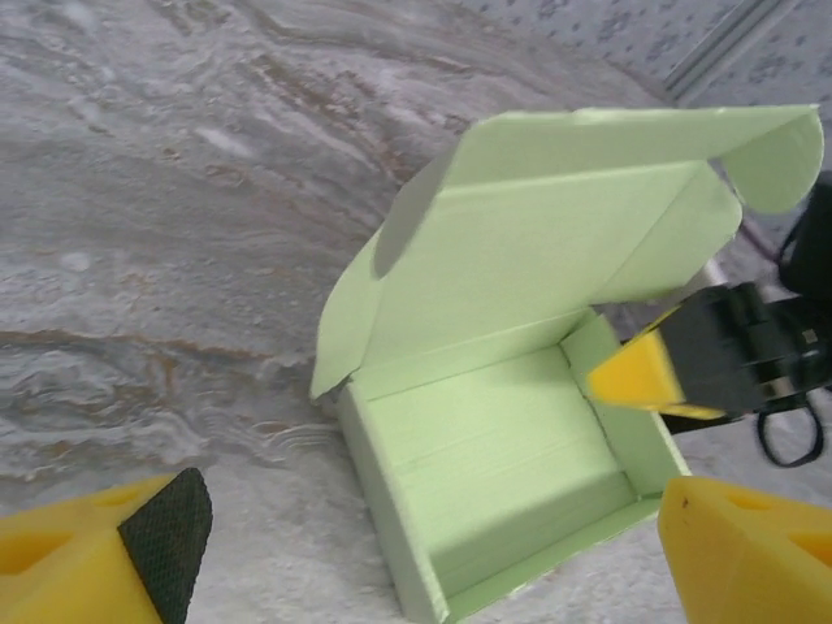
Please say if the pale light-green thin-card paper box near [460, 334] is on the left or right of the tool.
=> right
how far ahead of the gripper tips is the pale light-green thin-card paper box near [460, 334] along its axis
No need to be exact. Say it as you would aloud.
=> one hundred forty-nine millimetres
